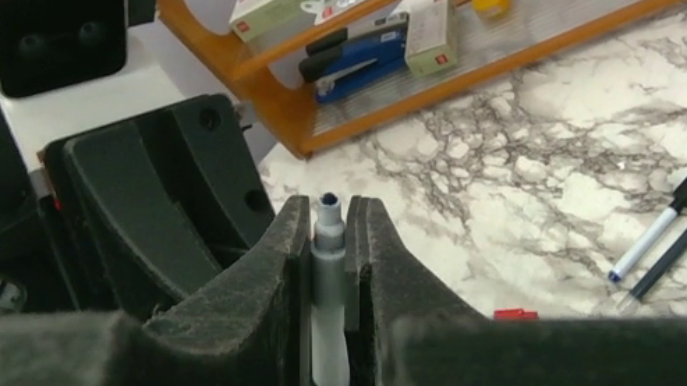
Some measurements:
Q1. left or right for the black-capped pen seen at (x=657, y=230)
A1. Pretty sure it's right.

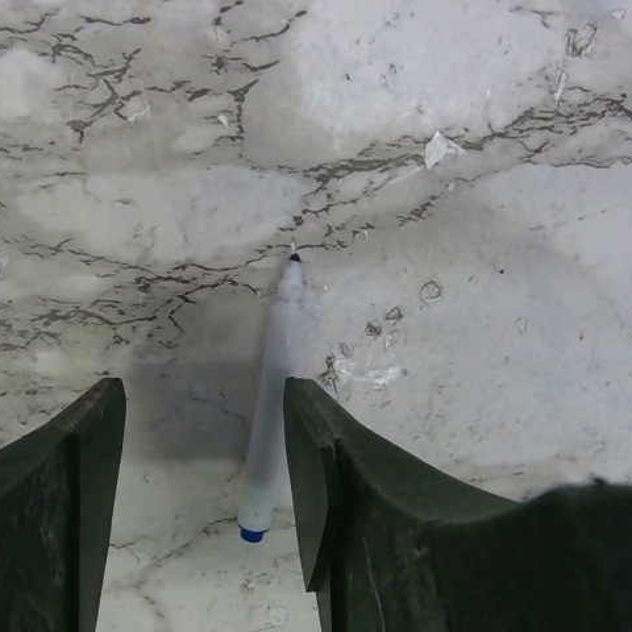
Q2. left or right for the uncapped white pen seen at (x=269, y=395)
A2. Pretty sure it's right.

